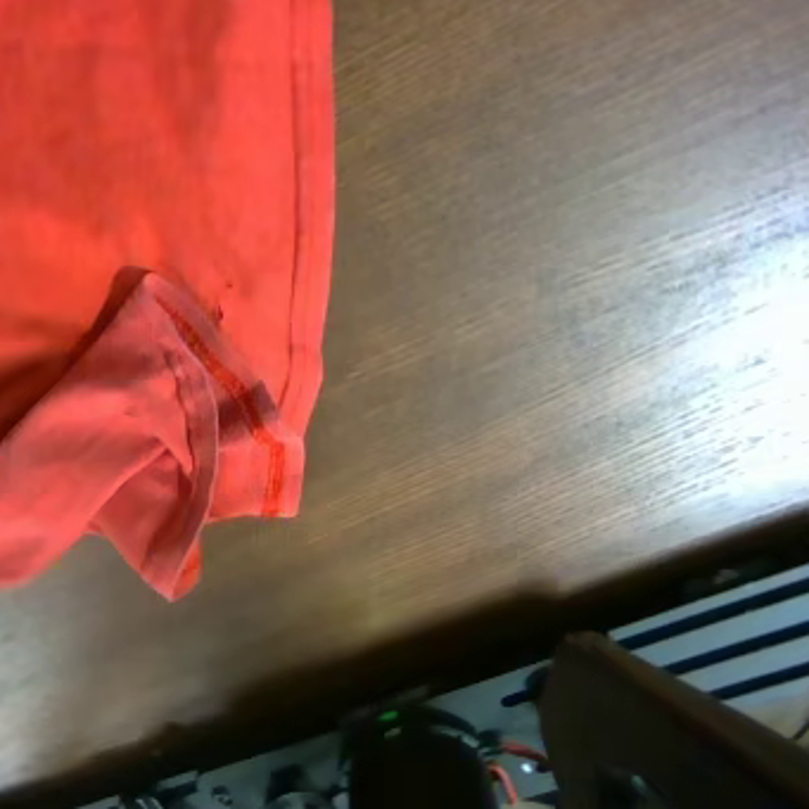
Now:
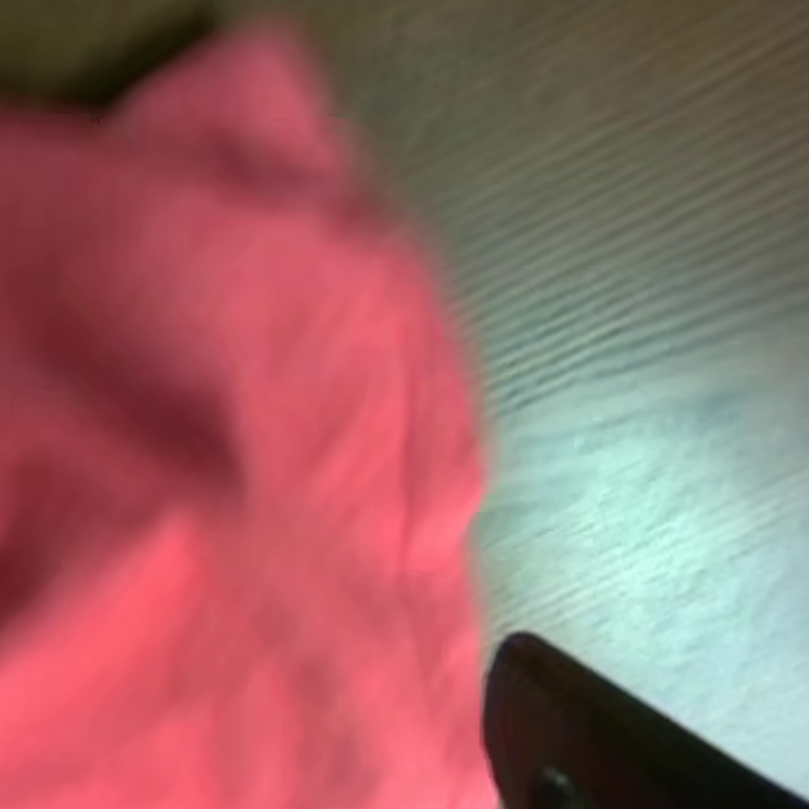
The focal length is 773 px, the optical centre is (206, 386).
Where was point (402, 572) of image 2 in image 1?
out of view
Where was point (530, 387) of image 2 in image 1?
out of view
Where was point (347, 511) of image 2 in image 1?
out of view
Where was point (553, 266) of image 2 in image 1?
out of view
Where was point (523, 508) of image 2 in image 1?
out of view
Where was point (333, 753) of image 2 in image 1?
out of view
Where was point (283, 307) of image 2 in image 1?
out of view
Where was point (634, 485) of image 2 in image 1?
out of view
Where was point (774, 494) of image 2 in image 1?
out of view
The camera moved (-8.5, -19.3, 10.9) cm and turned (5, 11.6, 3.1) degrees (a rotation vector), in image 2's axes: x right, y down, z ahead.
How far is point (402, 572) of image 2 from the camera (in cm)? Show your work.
In image 1: out of view, so can't triangulate
Depth ≈ 15.8 cm
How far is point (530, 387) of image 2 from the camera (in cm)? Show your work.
In image 1: out of view, so can't triangulate
Depth ≈ 15.2 cm
